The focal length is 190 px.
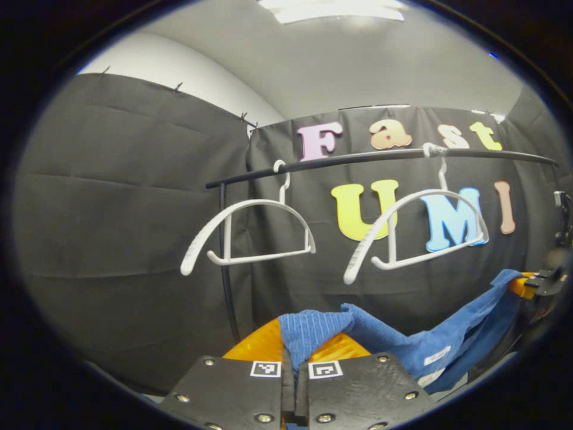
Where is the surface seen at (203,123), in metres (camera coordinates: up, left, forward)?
(0.660, 0.527, 0.999)

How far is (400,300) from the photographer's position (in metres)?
0.610

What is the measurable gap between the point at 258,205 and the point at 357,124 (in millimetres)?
846

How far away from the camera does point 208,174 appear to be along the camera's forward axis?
3.255 feet

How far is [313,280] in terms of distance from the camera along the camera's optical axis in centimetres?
81.9

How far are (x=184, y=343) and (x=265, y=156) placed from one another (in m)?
1.335

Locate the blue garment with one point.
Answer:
(386,340)

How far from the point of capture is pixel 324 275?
0.806 metres

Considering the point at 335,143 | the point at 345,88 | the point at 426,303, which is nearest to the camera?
the point at 426,303

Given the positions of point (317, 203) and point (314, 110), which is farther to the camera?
point (314, 110)

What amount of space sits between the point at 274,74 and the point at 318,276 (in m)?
2.632

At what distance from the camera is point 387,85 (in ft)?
5.738

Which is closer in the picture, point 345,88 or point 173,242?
point 173,242

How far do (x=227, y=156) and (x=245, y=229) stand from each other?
53.8cm

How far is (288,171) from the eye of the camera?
356 mm

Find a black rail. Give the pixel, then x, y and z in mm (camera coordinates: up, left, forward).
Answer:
[373, 156], at (112, -147, 285)

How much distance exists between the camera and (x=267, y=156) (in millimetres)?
1224

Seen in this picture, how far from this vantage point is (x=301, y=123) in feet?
3.917

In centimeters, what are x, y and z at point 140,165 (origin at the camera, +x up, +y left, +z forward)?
(25.4, 65.9, 64.7)
